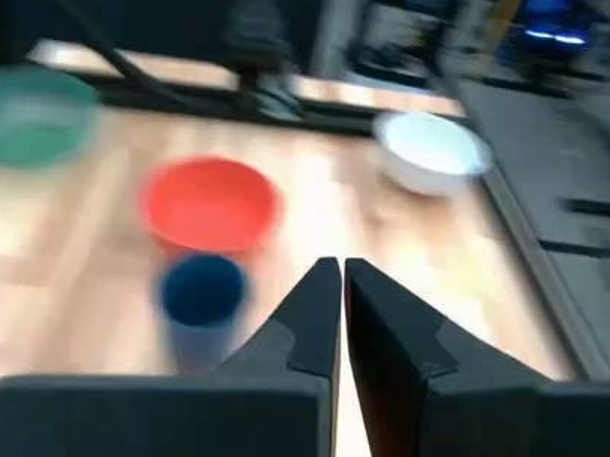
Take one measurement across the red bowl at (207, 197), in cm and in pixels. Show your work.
Actual size ≈ 14.6 cm
Edge pixels: (142, 206), (278, 206)
Apparent size = 278 − 142 = 136 px
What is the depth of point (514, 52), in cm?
378.5
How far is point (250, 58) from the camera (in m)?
0.72
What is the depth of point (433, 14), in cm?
276.0
